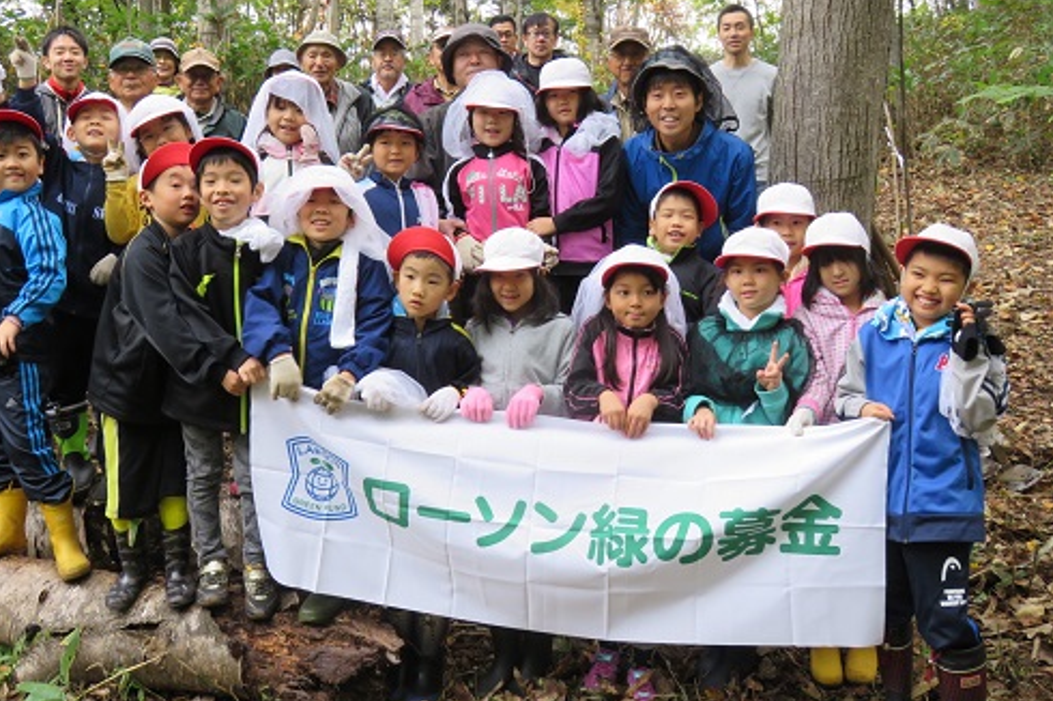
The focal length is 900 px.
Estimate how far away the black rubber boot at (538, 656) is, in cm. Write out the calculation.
Edge pixels: (533, 632), (533, 681)
True size ≈ 23.5 cm
Size in the image = 681 - 632 = 49 px
Distance from the camera = focal length * true size / size in the image = 900 * 23.5 / 49 = 431.6 cm
